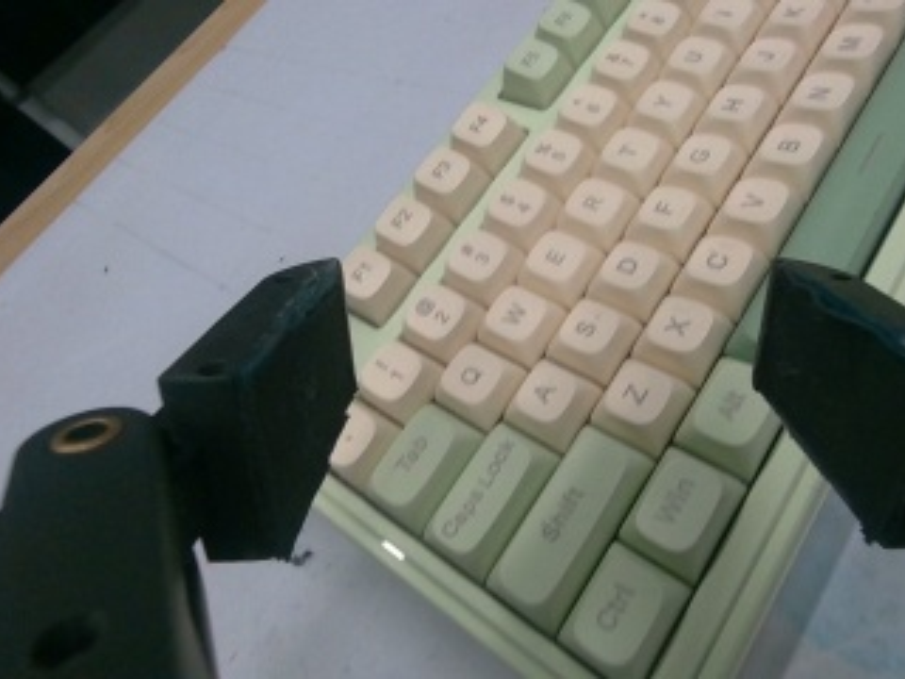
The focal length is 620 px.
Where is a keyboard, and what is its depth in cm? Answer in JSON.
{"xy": [697, 137], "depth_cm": 16.3}
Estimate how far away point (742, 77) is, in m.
0.169
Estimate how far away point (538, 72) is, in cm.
18.7
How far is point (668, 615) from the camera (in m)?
0.116
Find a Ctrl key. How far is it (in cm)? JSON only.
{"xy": [626, 615], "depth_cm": 11.5}
